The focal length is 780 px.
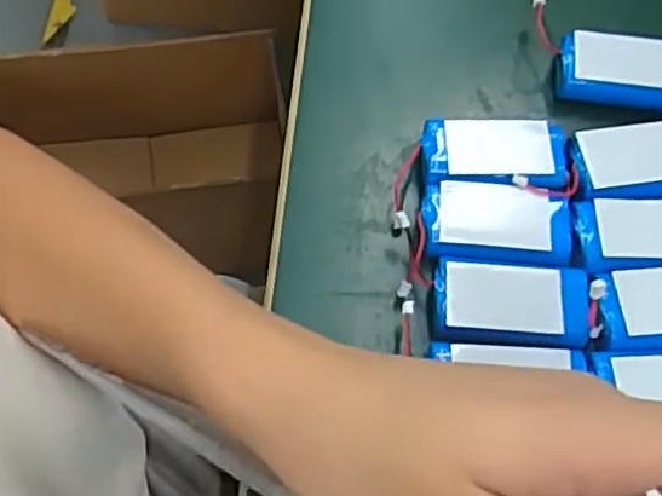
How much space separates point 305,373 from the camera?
22.8 cm

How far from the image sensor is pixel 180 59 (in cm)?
100.7

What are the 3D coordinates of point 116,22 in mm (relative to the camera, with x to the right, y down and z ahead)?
(-369, -389, 1333)

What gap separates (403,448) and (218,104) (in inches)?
37.51

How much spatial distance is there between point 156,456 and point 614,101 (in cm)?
32.7

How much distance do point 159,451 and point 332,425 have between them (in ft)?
0.95

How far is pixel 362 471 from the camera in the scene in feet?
0.65

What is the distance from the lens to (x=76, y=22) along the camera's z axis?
1338 millimetres

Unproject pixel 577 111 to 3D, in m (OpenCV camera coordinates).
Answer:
(0.127, -0.070, 0.408)

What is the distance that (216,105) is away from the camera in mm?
1102

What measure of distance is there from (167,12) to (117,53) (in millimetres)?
349

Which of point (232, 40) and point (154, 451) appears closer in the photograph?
point (154, 451)

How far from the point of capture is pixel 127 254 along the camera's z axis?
0.29 meters

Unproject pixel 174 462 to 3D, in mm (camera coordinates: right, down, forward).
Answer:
(-96, 132, 476)

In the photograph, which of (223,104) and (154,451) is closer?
(154,451)

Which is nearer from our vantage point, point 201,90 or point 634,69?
point 634,69

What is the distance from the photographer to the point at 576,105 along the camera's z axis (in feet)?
1.34

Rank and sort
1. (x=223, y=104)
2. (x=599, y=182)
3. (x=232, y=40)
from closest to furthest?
(x=599, y=182), (x=232, y=40), (x=223, y=104)

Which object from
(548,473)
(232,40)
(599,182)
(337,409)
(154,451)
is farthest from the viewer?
(232,40)

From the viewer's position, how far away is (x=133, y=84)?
105.1cm

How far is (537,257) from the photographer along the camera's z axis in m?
0.36

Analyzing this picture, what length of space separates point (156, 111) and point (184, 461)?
2.388ft

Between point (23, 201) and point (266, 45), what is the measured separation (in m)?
0.74
